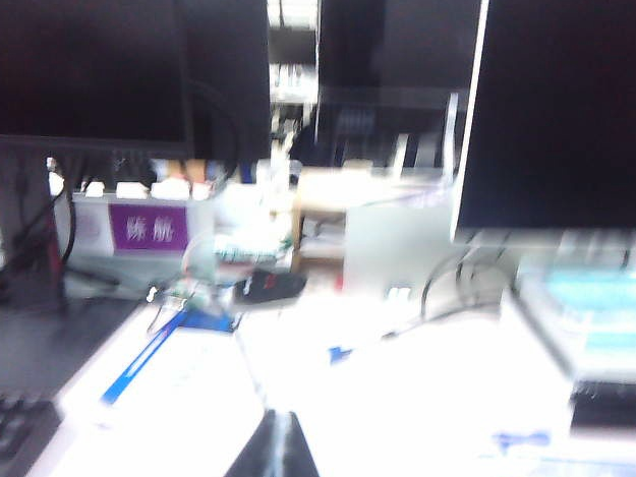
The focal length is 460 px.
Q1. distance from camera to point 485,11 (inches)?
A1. Around 16.8 inches.

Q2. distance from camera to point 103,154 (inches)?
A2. Around 18.7 inches.

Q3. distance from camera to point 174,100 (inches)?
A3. Around 17.8 inches.

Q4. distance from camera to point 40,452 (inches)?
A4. Around 17.1 inches.

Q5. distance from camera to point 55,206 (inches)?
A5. Around 24.3 inches.

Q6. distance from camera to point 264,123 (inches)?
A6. Around 28.5 inches.

